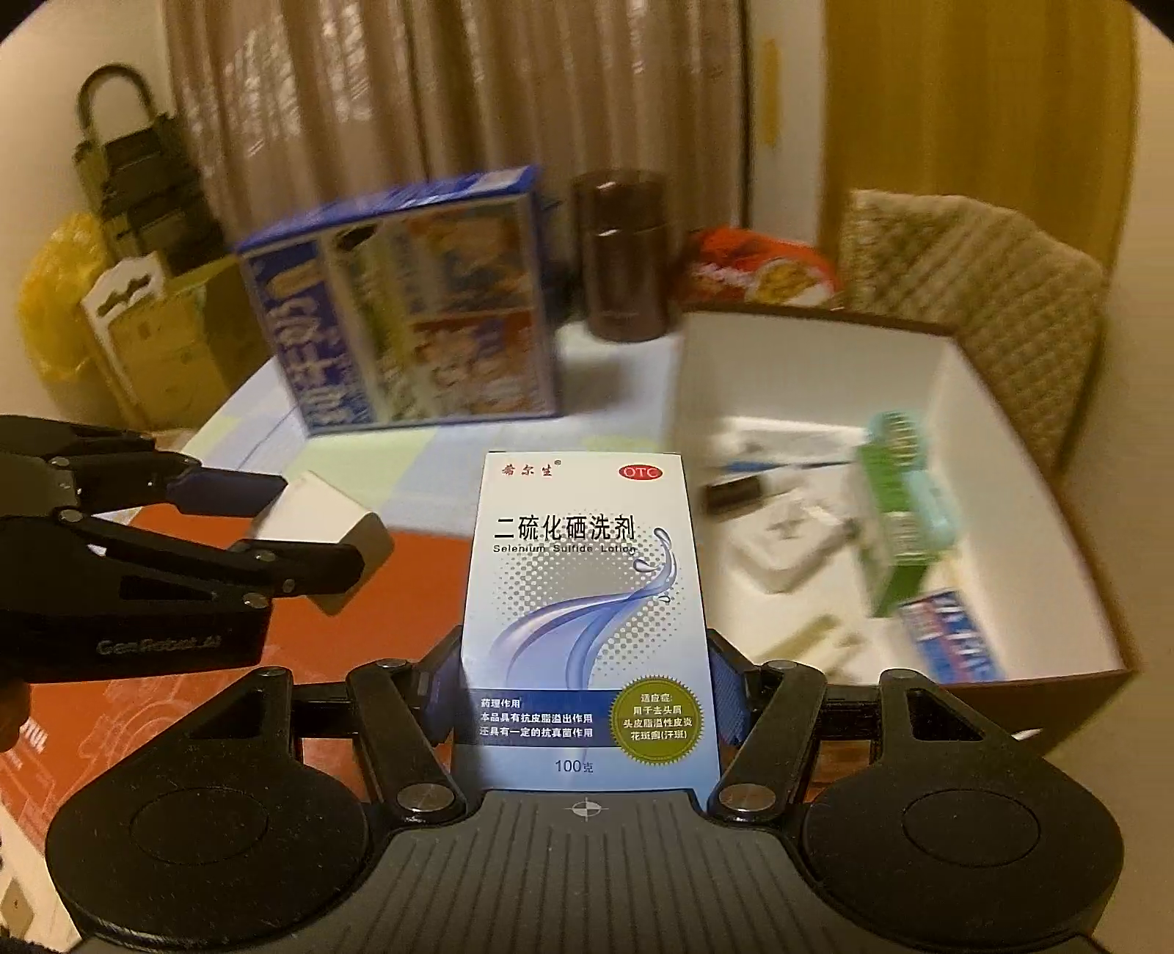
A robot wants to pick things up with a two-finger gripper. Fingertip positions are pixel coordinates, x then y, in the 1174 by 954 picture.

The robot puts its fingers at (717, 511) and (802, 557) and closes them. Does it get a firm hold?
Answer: No

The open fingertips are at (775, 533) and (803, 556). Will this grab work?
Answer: No

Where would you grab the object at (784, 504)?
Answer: [[727, 539], [790, 594]]

